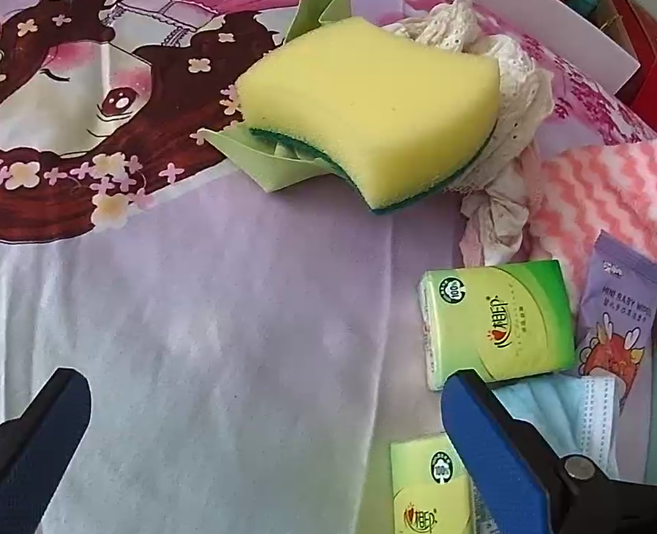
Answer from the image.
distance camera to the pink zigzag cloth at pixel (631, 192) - 19 centimetres
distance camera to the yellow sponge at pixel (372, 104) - 15 centimetres
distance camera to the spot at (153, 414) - 14 centimetres
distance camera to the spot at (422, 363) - 19 centimetres
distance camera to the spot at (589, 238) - 20 centimetres
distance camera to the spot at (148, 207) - 18 centimetres
